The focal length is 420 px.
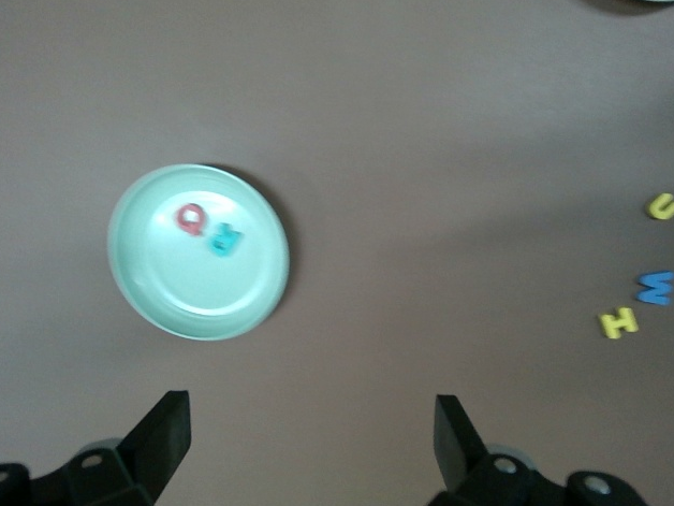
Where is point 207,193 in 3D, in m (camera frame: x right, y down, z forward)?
(-0.144, -0.066, 0.463)

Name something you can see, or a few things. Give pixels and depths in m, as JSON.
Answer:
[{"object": "plate", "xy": [155, 286], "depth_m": 0.488}]

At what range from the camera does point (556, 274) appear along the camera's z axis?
1.539ft

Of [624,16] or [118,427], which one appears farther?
[118,427]

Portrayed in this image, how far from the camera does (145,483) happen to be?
0.12 m

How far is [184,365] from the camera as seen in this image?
519mm

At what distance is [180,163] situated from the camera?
46.5 centimetres

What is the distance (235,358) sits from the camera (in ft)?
1.68

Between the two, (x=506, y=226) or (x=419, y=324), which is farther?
(x=419, y=324)

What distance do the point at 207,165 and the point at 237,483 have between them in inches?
16.38

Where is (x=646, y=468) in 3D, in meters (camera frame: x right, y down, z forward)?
(0.389, 0.271, 0.514)

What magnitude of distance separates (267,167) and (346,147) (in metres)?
0.09

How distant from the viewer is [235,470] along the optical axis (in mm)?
547

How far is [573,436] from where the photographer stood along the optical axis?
1.674ft

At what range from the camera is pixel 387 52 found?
1.407 feet

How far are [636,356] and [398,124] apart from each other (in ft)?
1.28

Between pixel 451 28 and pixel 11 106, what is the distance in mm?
484

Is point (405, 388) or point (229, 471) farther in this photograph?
point (229, 471)
